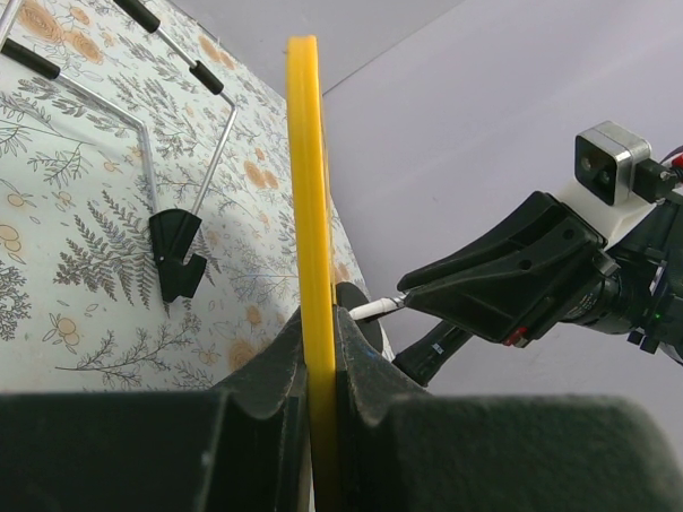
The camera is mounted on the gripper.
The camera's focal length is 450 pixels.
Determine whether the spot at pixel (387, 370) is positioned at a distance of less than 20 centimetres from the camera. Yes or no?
yes
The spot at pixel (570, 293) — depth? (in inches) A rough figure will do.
approx. 12 inches
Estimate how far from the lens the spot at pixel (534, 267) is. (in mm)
approx. 288 millimetres
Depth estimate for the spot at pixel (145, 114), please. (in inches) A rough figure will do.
approx. 16 inches
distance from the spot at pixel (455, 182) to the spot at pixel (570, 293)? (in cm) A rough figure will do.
approx. 46 centimetres
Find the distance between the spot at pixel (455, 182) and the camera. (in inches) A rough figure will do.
approx. 29 inches
